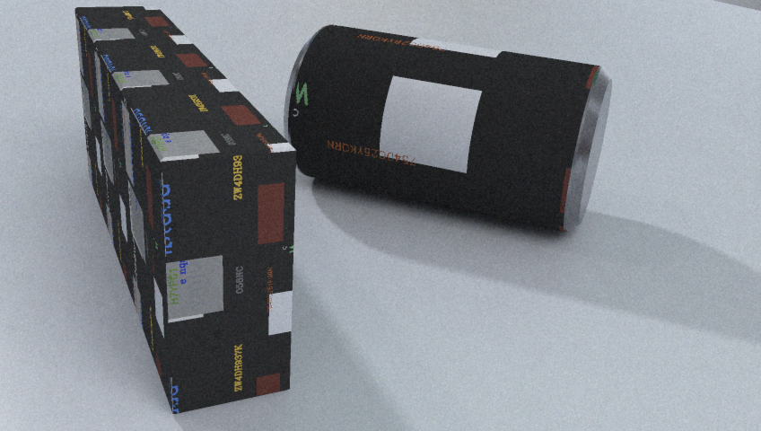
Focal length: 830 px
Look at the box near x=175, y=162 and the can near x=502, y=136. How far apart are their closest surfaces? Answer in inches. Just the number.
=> 1.6
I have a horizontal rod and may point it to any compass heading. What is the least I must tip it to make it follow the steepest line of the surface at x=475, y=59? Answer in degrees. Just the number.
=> 18
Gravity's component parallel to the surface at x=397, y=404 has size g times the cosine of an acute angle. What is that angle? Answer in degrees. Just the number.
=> 90
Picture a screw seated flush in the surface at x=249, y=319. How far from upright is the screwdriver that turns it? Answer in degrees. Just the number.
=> 90
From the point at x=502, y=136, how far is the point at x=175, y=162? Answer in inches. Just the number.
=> 5.9
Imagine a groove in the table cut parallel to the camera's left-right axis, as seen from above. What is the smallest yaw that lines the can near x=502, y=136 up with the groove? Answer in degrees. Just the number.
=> 21
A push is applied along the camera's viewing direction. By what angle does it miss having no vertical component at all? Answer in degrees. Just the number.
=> 25
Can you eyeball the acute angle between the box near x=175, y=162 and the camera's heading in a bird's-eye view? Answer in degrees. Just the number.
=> 27
